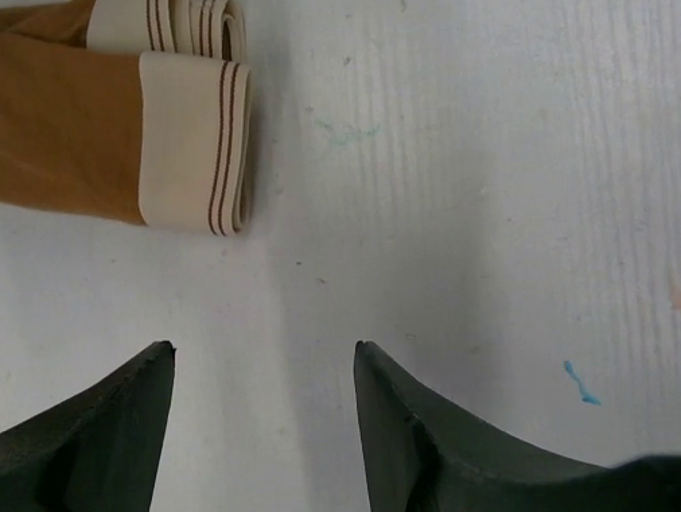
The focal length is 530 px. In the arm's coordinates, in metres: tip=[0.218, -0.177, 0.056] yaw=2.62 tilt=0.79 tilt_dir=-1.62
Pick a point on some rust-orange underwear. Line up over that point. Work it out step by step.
Rust-orange underwear: at (4, 124)
Going straight down, the gripper lands at: (323, 313)
Gap right in the image ≈ -0.115 m
Gap up in the image ≈ 0.068 m
Image right, in the arm's axes = (cos(yaw), sin(yaw)) = (cos(2.62), sin(2.62)) = (-0.867, 0.498)
Image up, in the arm's axes = (-sin(yaw), cos(yaw)) = (-0.498, -0.867)
Move = gap right · image right + gap up · image up = -0.115 · (-0.867, 0.498) + 0.068 · (-0.498, -0.867) = (0.066, -0.116) m
Goal = tip + move = (0.218, -0.177) + (0.066, -0.116) = (0.284, -0.293) m
Distance to move = √(0.066² + (-0.116)²) = 0.133 m
Lined up before the move (within 0.02 m)? 0.133 ≥ 0.02, so no
